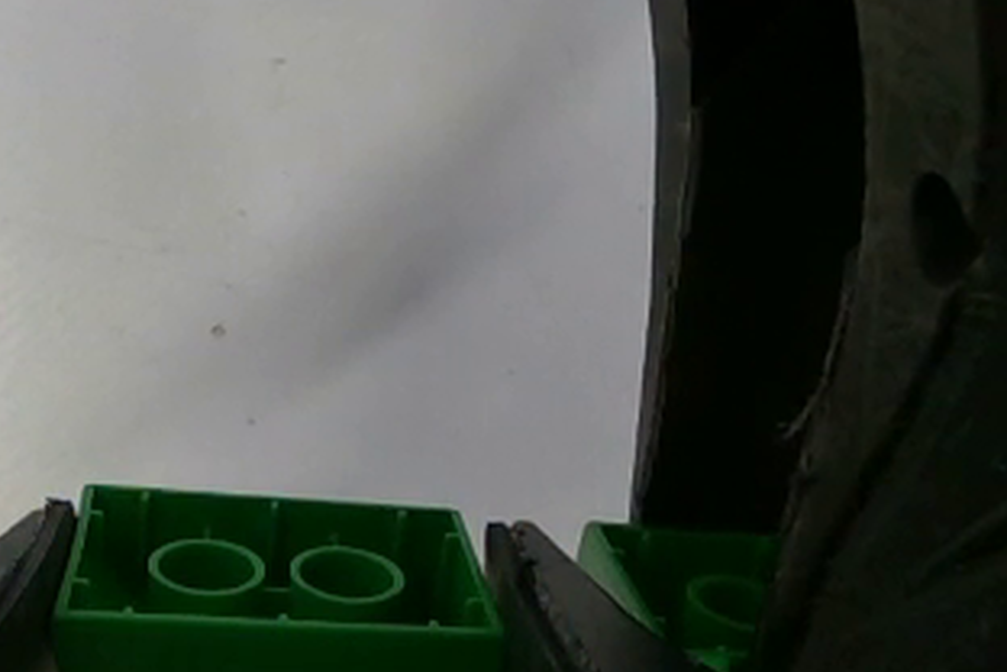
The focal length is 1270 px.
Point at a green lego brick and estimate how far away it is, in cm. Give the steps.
Position in the image: (246, 638)
Edge pixels: (55, 623), (499, 655)
Span in pixels = sqrt((499 - 55)**2 + (655 - 623)**2) = 445 px
Actual span ~ 4.6 cm
Distance from the camera = focal length * actual span / span in pixels = 1270 * 4.6 / 445 = 13.1 cm
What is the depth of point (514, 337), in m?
0.309
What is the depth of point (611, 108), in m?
0.312
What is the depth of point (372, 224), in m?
0.301
